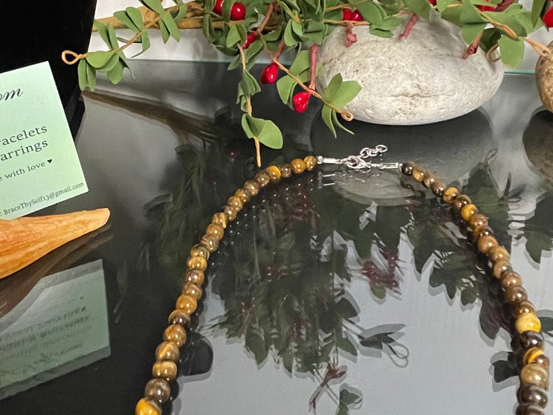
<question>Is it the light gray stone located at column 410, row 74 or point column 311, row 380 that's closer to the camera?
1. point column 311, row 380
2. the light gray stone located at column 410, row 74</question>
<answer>1</answer>
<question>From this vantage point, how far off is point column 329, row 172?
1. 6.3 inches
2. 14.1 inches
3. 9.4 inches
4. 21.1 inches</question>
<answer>2</answer>
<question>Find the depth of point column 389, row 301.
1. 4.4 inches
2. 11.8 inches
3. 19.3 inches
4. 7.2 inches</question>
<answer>2</answer>
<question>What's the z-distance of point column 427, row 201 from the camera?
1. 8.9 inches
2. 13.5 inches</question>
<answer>2</answer>
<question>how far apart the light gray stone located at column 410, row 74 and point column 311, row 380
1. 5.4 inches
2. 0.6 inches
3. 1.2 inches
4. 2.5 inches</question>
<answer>1</answer>
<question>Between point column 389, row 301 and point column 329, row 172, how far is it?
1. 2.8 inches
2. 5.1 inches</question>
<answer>1</answer>
